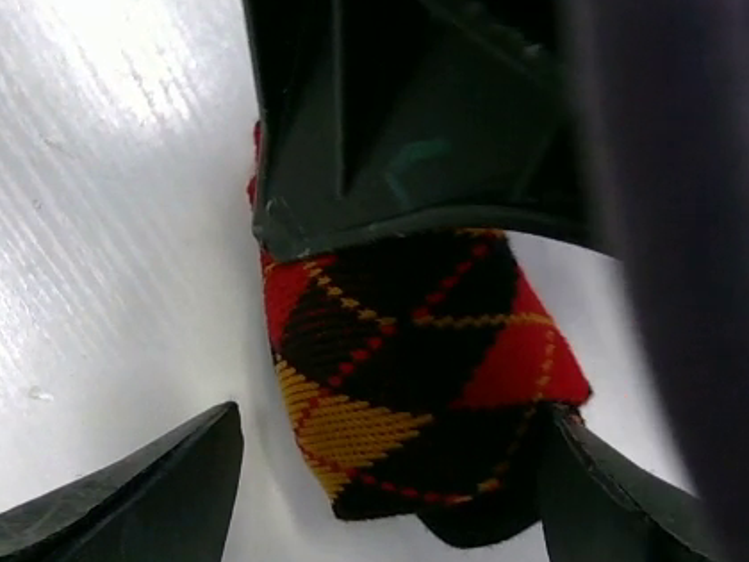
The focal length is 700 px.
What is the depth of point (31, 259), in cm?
15.8
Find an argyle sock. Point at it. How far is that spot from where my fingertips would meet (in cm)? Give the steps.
Where the fingertips would meet: at (385, 424), depth ~ 14.9 cm
Argyle sock: at (421, 359), depth ~ 13.0 cm
Ahead = object depth - fingertip depth = 13.0 - 14.9 = -1.9 cm
Right of the fingertips ~ 0.7 cm
Down from the fingertips ~ -1.4 cm
Total distance = sqrt(ahead**2 + right**2 + down**2) = sqrt((-1.9)**2 + 0.7**2 + (-1.4)**2) = 2.5 cm
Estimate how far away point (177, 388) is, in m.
0.169
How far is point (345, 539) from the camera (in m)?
0.183
